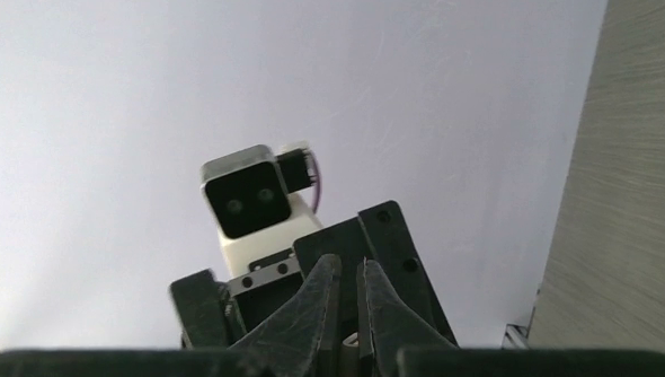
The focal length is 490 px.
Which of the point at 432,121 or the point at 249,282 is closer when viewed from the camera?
the point at 249,282

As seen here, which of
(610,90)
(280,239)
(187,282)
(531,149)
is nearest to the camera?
(187,282)

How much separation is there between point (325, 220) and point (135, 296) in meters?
0.345

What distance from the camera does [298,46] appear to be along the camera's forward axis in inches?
29.98

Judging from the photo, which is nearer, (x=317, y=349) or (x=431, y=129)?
(x=317, y=349)

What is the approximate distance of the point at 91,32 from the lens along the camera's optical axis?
0.772 meters

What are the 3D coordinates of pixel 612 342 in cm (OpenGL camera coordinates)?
(30.1, -16.5, -49.6)

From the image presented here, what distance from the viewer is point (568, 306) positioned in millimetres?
608

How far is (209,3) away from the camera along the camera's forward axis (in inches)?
29.88

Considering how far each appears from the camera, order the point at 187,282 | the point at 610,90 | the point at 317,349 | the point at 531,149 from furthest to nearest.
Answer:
1. the point at 531,149
2. the point at 610,90
3. the point at 187,282
4. the point at 317,349

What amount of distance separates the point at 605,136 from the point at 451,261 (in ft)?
1.010

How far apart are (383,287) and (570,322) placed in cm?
57.9

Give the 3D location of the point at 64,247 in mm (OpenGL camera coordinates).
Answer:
(-440, -98, -820)

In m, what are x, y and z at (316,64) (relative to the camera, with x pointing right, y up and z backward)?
(-0.024, 0.190, -0.764)

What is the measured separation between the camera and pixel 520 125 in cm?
75.3

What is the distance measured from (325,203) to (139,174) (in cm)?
30.1

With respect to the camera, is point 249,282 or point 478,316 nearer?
point 249,282

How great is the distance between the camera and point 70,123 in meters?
0.791

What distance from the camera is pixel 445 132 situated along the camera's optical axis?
764mm

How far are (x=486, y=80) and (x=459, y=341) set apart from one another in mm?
431

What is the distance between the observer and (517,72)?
2.440 feet

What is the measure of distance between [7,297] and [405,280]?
33.54 inches

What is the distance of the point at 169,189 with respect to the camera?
0.800 m
